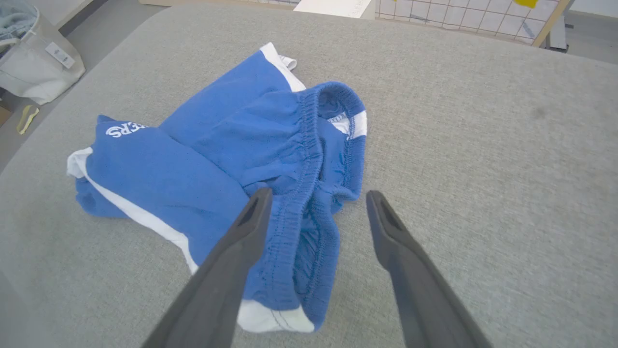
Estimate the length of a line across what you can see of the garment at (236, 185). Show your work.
True span ~ 16.1 cm
Opposite edges: (184, 255), (308, 89)
Apparent span = sqrt((308 - 184)**2 + (255 - 89)**2) = 207 px
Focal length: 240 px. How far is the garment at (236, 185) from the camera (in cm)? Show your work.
Depth = focal length * true span / apparent span = 240 * 16.1 / 207 = 18.7 cm
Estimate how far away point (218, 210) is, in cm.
17.8
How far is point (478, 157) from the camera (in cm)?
19.1
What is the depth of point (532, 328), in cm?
13.9
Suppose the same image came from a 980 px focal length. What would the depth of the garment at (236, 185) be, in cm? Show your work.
Depth = focal length * true span / apparent span = 980 * 16.1 / 207 = 76.2 cm
